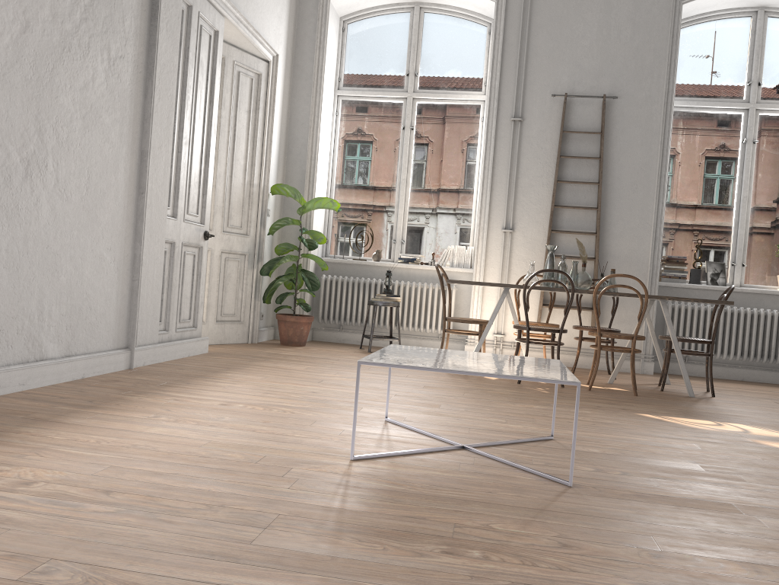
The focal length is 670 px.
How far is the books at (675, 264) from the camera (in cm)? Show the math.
Opposite edges: (661, 263), (686, 265)
True size ≈ 26.6 cm
Size in pixels = √((686 - 661)² + (265 - 263)²) = 25 px
Depth = focal length × true size / size in pixels = 670 × 26.6 / 25 = 712.9 cm
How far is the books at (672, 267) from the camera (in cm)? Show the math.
Opposite edges: (661, 267), (686, 267)
True size ≈ 27.2 cm
Size in pixels = 686 - 661 = 25 px
Depth = focal length × true size / size in pixels = 670 × 27.2 / 25 = 729.0 cm
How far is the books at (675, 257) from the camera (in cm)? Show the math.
Opposite edges: (661, 258), (686, 258)
True size ≈ 26.7 cm
Size in pixels = 686 - 661 = 25 px
Depth = focal length × true size / size in pixels = 670 × 26.7 / 25 = 715.6 cm
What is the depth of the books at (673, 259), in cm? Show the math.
Opposite edges: (661, 258), (686, 259)
True size ≈ 26.4 cm
Size in pixels = √((686 - 661)² + (259 - 258)²) = 25 px
Depth = focal length × true size / size in pixels = 670 × 26.4 / 25 = 707.5 cm
